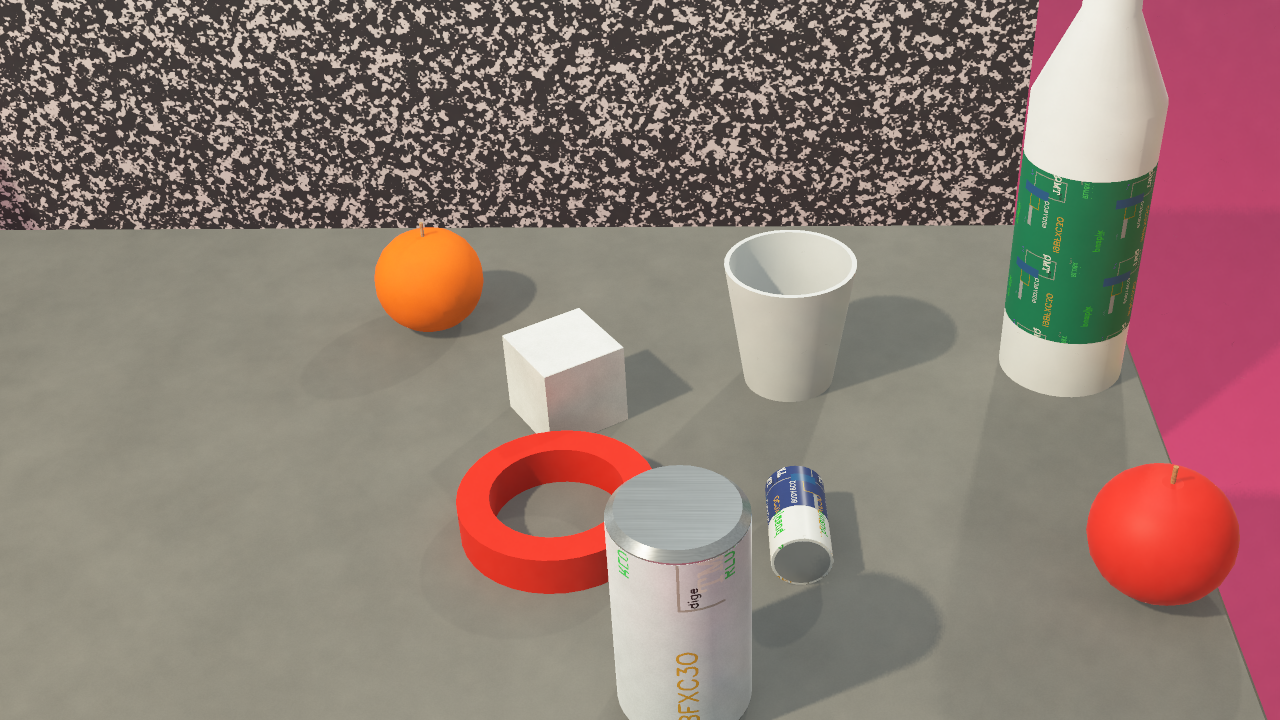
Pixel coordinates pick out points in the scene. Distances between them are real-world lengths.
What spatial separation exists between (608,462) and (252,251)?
0.410 metres

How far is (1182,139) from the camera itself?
8.636 feet

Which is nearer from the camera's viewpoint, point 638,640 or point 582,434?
point 638,640

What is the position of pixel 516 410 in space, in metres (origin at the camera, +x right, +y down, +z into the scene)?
(-0.078, 0.032, 0.905)

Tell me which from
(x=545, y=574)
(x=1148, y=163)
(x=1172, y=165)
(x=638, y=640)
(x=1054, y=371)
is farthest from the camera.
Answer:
(x=1172, y=165)

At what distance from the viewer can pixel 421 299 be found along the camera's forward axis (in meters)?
0.947

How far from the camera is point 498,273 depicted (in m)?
1.049

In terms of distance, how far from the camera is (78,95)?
1.415 metres

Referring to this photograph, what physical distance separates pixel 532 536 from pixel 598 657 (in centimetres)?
8.0

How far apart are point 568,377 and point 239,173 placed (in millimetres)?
729

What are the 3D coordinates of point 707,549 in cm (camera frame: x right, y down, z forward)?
(2.9, 8.1, 61.7)

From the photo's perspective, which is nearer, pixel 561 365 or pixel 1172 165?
pixel 561 365

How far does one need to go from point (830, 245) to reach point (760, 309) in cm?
7.5

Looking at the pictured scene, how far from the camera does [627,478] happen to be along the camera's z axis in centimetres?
81.1

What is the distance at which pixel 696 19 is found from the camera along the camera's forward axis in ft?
4.352

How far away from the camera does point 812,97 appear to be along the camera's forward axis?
1.363 meters

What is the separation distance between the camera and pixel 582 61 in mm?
1358
